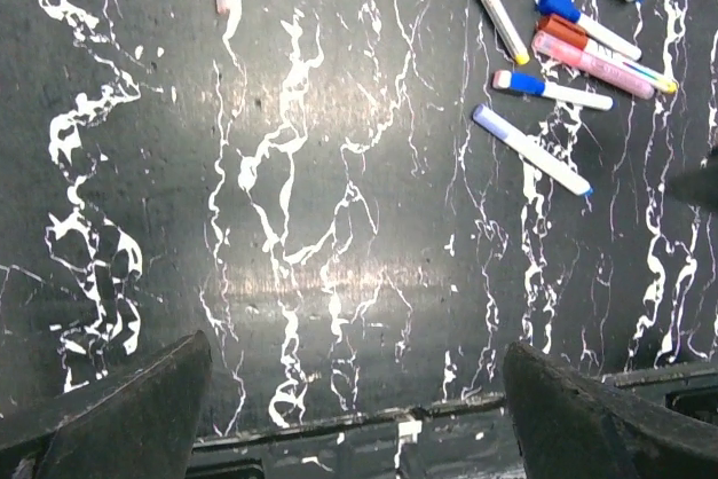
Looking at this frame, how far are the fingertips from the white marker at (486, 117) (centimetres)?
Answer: 26.6
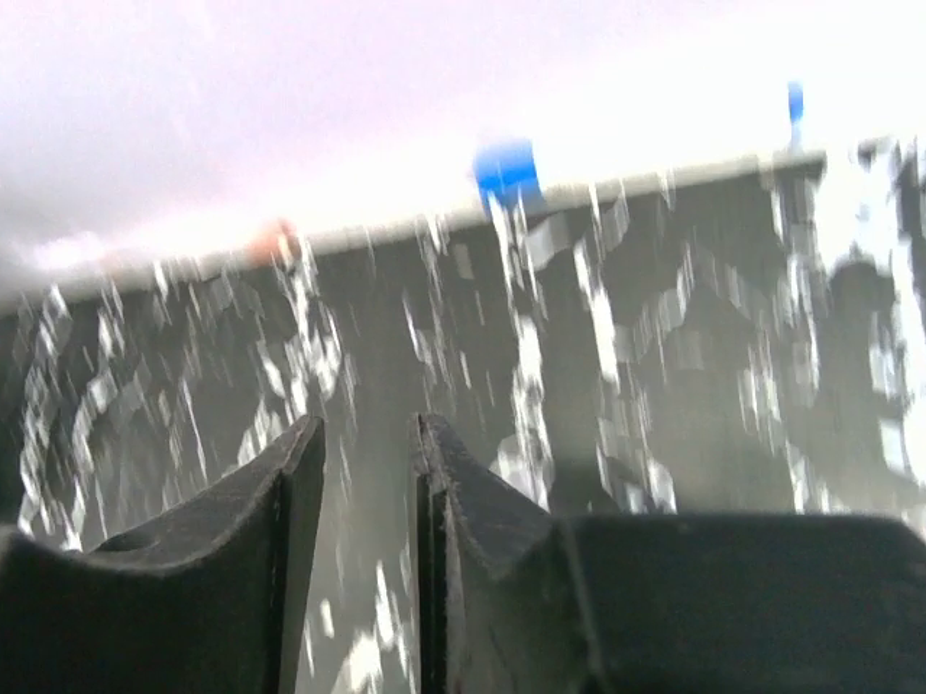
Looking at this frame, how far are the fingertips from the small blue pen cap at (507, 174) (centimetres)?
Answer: 19.4
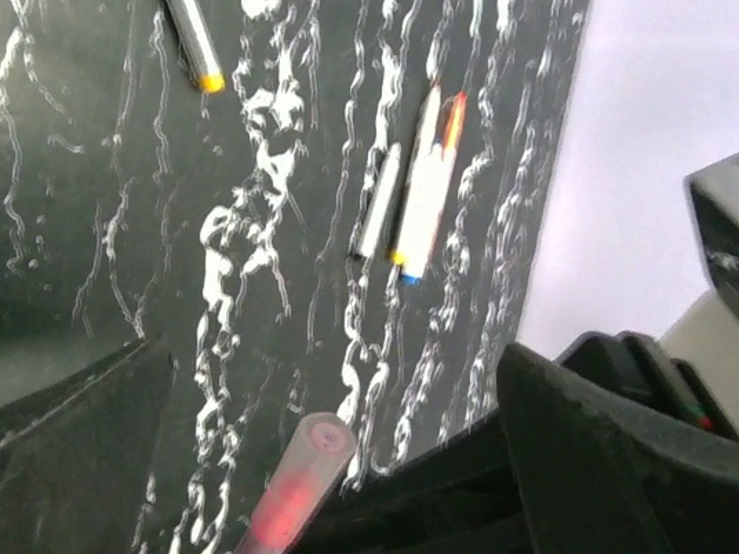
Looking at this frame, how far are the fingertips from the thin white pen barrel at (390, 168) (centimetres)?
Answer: 27.5
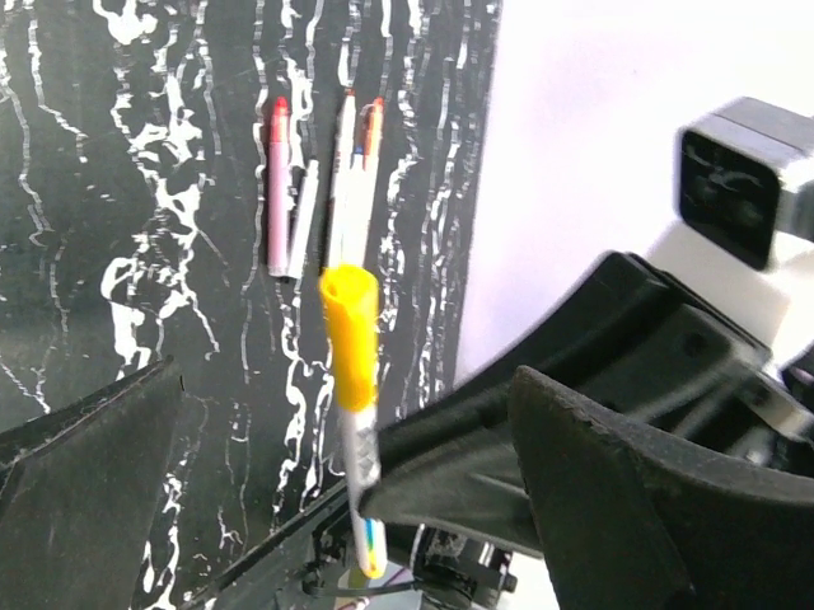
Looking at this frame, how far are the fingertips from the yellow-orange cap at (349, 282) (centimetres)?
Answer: 3.5
